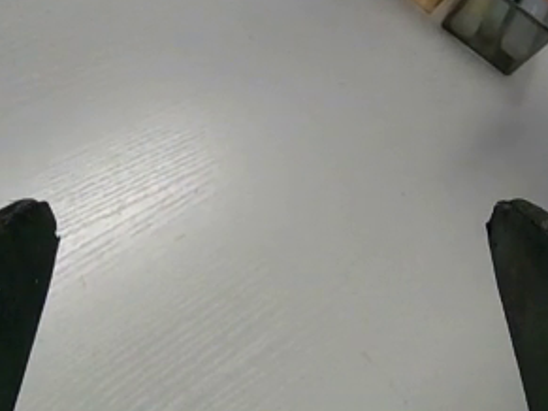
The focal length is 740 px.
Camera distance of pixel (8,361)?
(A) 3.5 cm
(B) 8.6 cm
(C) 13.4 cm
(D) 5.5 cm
(C) 13.4 cm
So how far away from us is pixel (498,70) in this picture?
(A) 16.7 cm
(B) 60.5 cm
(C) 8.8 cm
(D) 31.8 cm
(B) 60.5 cm
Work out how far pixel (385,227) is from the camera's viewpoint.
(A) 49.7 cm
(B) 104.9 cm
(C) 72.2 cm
(A) 49.7 cm
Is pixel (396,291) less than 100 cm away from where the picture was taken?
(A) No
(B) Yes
(B) Yes
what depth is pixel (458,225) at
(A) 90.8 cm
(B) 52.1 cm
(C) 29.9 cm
(B) 52.1 cm
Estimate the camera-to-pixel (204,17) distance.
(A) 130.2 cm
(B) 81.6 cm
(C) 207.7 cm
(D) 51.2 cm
(D) 51.2 cm
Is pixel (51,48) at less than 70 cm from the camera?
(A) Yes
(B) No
(A) Yes
